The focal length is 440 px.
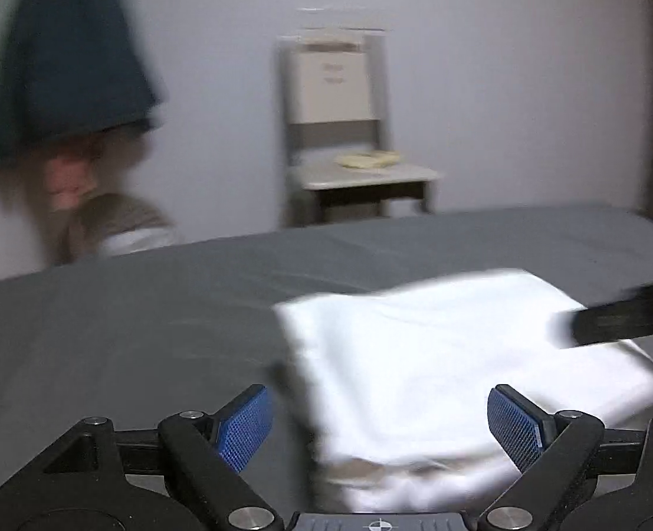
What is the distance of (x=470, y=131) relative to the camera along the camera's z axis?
185.2 cm

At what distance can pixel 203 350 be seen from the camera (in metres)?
0.367

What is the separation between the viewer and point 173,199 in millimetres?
1656

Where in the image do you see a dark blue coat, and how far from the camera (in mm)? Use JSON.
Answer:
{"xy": [69, 53], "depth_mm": 1005}

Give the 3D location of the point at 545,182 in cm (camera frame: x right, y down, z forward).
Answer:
(110.7, -43.6, 202.9)

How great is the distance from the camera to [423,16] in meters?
1.633

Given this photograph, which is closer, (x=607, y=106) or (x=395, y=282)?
(x=395, y=282)

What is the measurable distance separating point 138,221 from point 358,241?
1238 millimetres

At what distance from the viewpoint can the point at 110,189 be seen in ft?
5.138

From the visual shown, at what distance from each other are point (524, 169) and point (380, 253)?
68.72 inches

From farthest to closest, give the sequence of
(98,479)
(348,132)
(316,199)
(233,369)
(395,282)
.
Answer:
(348,132) → (316,199) → (395,282) → (233,369) → (98,479)

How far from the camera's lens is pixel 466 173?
1.914 meters

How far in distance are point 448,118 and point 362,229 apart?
4.580 ft

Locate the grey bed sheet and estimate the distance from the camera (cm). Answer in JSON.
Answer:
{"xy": [85, 343], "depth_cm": 38.3}

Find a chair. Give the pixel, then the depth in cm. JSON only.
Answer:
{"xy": [348, 136], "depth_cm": 171.9}

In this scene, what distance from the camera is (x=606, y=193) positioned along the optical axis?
7.045 feet

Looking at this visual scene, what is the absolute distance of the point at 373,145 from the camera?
175.3 centimetres

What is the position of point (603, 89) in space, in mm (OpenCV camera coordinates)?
(1466, -988, 1919)

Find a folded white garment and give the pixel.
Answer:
(458, 365)

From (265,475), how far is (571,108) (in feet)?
7.597

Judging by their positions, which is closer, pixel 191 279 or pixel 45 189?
pixel 191 279
